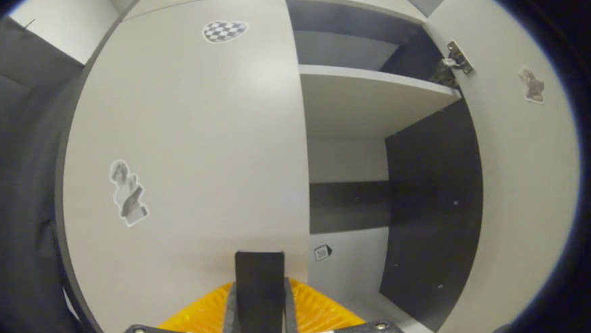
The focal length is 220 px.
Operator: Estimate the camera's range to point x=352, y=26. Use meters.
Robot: 0.305 meters
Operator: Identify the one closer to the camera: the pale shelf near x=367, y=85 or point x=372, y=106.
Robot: the pale shelf near x=367, y=85
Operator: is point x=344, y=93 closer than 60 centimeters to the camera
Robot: yes
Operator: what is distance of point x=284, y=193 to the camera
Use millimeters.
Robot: 181 millimeters
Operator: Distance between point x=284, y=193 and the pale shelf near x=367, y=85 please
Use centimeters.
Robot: 18.2 centimeters
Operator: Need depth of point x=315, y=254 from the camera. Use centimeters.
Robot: 46.4 centimeters
